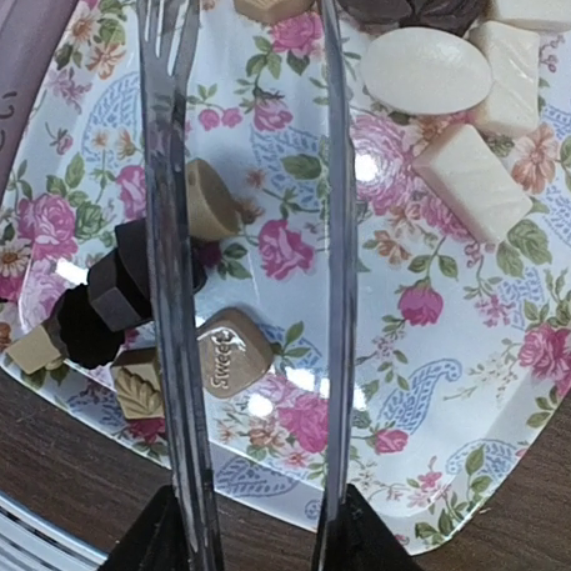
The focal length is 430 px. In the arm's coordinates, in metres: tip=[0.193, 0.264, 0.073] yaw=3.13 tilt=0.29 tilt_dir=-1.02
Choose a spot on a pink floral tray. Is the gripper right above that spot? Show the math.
Pink floral tray: at (479, 336)
Where the gripper would land: (281, 400)
Offset right in the picture ≈ 0.070 m
Offset up in the picture ≈ 0.025 m
Picture right, in the arm's axes = (cos(yaw), sin(yaw)) = (cos(3.13), sin(3.13)) = (-1.000, 0.012)
Picture up, in the arm's axes = (-sin(yaw), cos(yaw)) = (-0.012, -1.000)
Move = offset right × picture right + offset up × picture up = 0.070 × (-1.000, 0.012) + 0.025 × (-0.012, -1.000) = (-0.070, -0.024) m
Target = tip + move = (0.193, 0.264) + (-0.070, -0.024) = (0.123, 0.240) m
Length of the move = √((-0.070)² + (-0.024)²) = 0.074 m
Lined up (within 0.02 m)? 0.074 ≥ 0.02, so no
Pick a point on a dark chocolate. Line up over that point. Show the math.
Dark chocolate: at (449, 5)
Where the gripper would land: (281, 400)
Offset right in the picture ≈ 0.054 m
Offset up in the picture ≈ 0.132 m
Picture right, in the arm's axes = (cos(yaw), sin(yaw)) = (cos(3.13), sin(3.13)) = (-1.000, 0.012)
Picture up, in the arm's axes = (-sin(yaw), cos(yaw)) = (-0.012, -1.000)
Move = offset right × picture right + offset up × picture up = 0.054 × (-1.000, 0.012) + 0.132 × (-0.012, -1.000) = (-0.056, -0.131) m
Target = tip + move = (0.193, 0.264) + (-0.056, -0.131) = (0.137, 0.133) m
Length of the move = √((-0.056)² + (-0.131)²) = 0.142 m
Lined up to begin with (within 0.02 m)? 0.142 ≥ 0.02, so no
